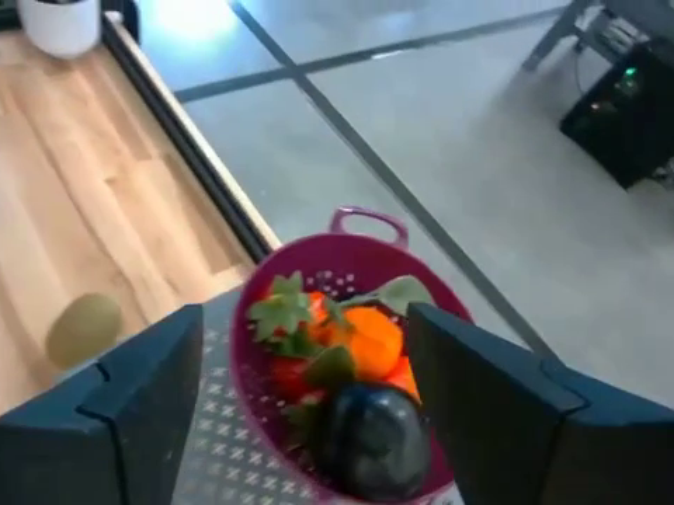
(1) How deep is the purple bowl located at (348, 368) relative to the fingertips, in the gripper's pointing direction?
a) 6.5 centimetres b) 18.9 centimetres c) 11.1 centimetres d) 32.3 centimetres
Solution: c) 11.1 centimetres
(2) Robot, how far up or down in your own frame do you need to shift to line up with the purple bowl located at (348, 368)?
a) up: 8.9 centimetres b) down: 8.9 centimetres
Solution: b) down: 8.9 centimetres
(3) What is the lateral distance, with direction, from the gripper tips to the purple bowl located at (348, 368)?
a) right: 3.1 centimetres b) left: 3.1 centimetres
Solution: a) right: 3.1 centimetres
